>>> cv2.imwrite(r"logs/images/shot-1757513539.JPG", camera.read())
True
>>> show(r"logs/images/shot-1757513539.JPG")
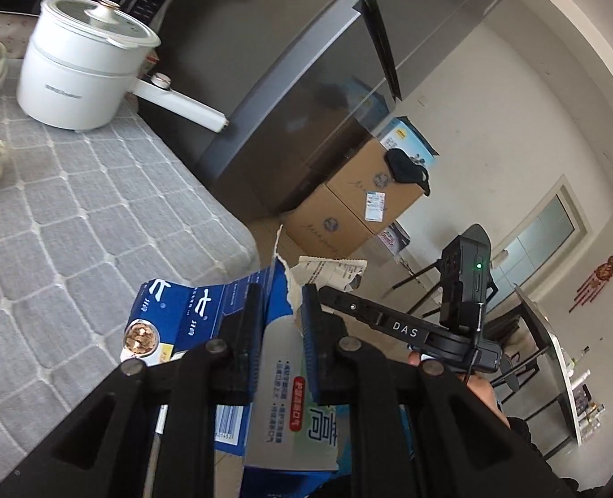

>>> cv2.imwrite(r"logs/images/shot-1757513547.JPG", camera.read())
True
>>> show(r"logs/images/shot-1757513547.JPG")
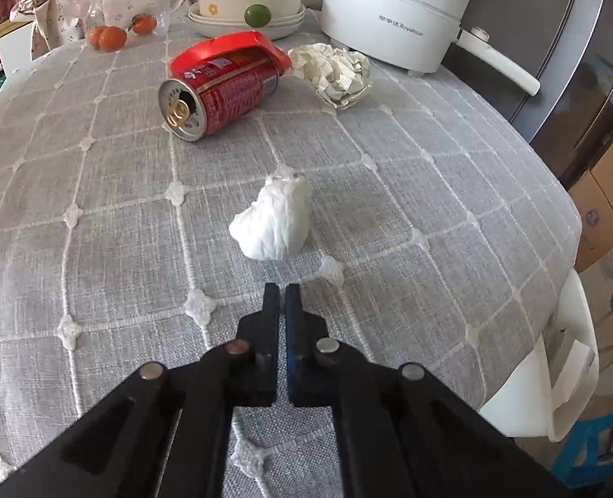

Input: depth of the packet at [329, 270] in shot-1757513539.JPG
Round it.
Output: approx. 0.27 m
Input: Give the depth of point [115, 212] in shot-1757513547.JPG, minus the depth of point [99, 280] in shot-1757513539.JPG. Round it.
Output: -0.10 m
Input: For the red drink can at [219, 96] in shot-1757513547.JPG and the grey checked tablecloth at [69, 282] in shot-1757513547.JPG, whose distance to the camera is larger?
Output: the red drink can
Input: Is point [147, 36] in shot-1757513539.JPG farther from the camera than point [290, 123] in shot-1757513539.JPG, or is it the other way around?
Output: point [290, 123] in shot-1757513539.JPG
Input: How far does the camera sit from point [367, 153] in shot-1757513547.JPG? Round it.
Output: approx. 0.21 m
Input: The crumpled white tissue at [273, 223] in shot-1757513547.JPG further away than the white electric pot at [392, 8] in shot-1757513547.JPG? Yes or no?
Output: no
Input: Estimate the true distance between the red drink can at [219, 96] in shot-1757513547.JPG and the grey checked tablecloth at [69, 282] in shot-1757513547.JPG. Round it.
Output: approx. 0.14 m
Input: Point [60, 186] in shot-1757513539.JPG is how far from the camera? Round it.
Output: approx. 0.24 m
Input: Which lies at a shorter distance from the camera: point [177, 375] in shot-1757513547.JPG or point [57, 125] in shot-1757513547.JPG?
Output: point [177, 375] in shot-1757513547.JPG
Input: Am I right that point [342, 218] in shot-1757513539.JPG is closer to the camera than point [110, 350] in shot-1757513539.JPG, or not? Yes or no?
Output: no
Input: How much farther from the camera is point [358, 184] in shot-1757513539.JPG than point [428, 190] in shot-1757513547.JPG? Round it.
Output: 0.94 m
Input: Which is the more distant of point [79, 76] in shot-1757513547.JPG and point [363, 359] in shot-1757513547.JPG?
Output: point [79, 76] in shot-1757513547.JPG
